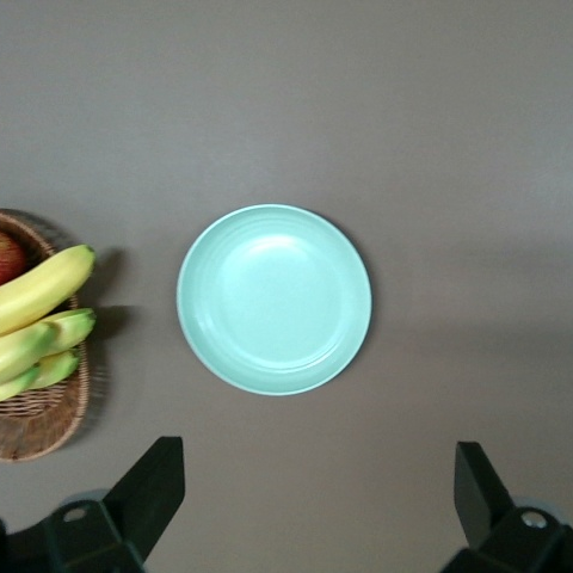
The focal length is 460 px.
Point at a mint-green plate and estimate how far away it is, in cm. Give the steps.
Location: (275, 293)
Endpoints: (177, 299), (370, 299)
Span in pixels = 370 - 177 = 193 px
Actual span ≈ 19.9 cm
Depth = focal length × actual span / span in pixels = 460 × 19.9 / 193 = 47.4 cm
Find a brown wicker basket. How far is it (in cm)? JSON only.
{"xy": [23, 429], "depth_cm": 52.2}
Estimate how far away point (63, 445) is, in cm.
54.1
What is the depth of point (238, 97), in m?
0.462
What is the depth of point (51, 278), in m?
0.434
